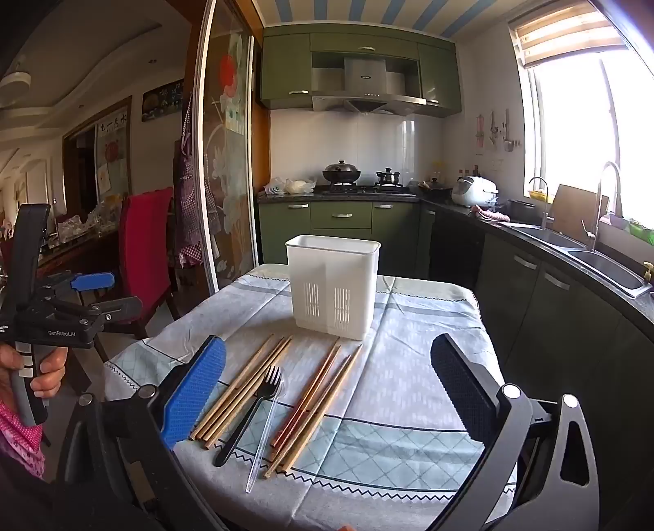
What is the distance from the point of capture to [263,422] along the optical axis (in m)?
0.258

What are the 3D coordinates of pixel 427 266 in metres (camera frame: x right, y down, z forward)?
(0.765, -0.024, 1.778)

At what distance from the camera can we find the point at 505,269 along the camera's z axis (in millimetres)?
870

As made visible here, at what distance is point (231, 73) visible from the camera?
41.75 inches

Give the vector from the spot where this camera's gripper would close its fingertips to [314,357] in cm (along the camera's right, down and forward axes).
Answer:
(-1.8, 9.9, 24.6)

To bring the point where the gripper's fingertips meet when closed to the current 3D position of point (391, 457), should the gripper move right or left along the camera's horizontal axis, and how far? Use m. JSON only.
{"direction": "right", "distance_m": 0.071}

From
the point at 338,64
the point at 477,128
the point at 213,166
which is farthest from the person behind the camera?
the point at 338,64

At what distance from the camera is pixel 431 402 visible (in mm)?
274

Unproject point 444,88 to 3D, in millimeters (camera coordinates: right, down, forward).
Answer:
(1034, -1574, 1580)

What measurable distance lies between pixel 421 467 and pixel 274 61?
2.378m

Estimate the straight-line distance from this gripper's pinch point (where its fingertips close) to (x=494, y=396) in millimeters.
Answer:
87

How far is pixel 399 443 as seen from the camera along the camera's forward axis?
22.4cm

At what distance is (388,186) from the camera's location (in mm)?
2040

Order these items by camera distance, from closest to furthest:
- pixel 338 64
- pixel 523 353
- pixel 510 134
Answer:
pixel 523 353, pixel 510 134, pixel 338 64

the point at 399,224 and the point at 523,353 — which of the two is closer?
the point at 523,353

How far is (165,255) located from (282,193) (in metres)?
1.102

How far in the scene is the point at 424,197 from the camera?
5.901ft

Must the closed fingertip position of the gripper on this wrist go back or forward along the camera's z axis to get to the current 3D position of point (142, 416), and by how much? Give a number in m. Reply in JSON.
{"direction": "back", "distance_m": 0.074}

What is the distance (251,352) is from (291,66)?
2126mm

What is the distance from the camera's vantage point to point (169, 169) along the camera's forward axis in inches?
86.41

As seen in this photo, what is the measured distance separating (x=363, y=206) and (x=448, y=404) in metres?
1.713

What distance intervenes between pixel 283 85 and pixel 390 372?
2.103 metres

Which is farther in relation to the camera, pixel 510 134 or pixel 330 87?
pixel 330 87

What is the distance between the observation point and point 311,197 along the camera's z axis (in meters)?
1.818

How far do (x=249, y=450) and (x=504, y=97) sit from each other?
2226 millimetres

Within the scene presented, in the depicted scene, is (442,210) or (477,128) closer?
(442,210)

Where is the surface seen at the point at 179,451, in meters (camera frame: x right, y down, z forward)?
(-0.168, 0.210, 0.196)
